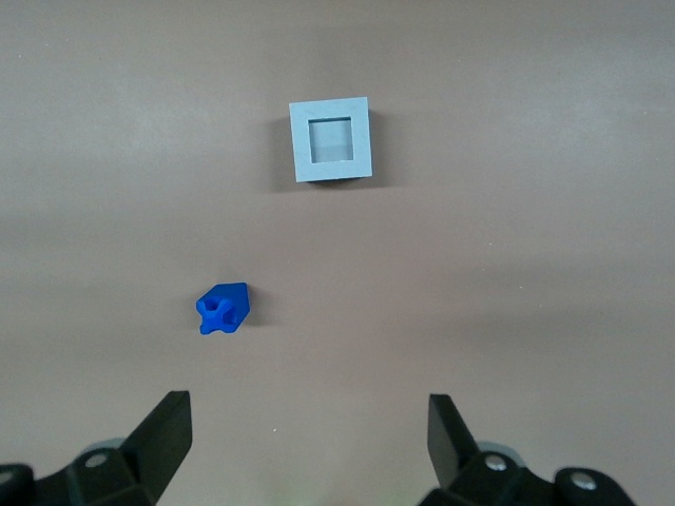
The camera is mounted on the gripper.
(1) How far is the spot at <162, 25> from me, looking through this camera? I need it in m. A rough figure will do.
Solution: 0.52 metres.
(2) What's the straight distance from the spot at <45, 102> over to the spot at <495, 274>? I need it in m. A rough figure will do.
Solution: 0.66 metres.
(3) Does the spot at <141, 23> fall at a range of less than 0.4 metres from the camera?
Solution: Nope.
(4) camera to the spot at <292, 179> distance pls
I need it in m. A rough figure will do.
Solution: 0.56 metres.
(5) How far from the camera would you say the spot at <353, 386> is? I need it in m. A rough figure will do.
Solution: 0.61 metres.
